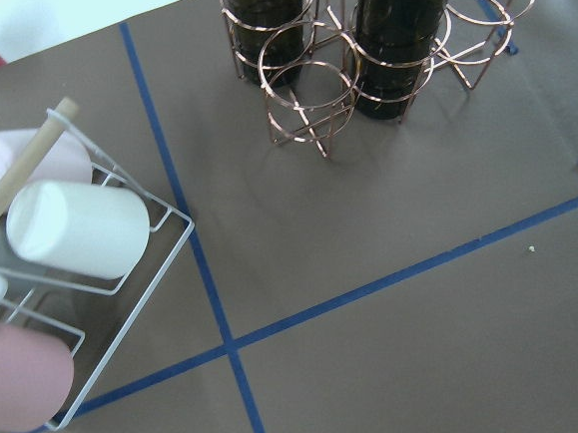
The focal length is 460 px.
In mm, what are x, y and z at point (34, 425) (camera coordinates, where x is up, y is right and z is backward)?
(-168, -205, -368)

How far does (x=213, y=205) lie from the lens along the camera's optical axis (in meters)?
0.489

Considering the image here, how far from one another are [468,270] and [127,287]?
341 millimetres

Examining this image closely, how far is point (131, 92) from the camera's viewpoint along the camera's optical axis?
0.528 metres

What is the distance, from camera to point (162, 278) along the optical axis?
1.539 ft

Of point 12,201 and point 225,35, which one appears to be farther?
point 225,35

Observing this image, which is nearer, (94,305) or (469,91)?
(94,305)

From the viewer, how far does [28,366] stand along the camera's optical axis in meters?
0.343

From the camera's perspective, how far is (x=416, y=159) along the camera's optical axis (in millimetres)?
494

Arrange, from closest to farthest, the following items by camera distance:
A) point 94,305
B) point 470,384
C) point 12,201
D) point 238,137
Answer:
point 12,201, point 470,384, point 94,305, point 238,137

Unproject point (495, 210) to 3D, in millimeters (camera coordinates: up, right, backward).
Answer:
(7, 210, -475)

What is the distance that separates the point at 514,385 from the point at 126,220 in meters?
0.376

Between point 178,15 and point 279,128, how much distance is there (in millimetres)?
196

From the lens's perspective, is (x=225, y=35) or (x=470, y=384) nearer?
(x=470, y=384)

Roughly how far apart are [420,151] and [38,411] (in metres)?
0.426

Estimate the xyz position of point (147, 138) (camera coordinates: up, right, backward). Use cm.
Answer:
(8.7, -15.7, -51.2)

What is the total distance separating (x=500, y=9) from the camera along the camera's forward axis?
52.8 cm

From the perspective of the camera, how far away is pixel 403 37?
0.389 meters

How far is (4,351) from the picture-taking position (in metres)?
0.325

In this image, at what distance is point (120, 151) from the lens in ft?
1.670

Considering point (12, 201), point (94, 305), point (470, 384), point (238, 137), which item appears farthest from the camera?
point (238, 137)

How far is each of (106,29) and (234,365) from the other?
16.43 inches

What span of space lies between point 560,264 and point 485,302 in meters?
0.084
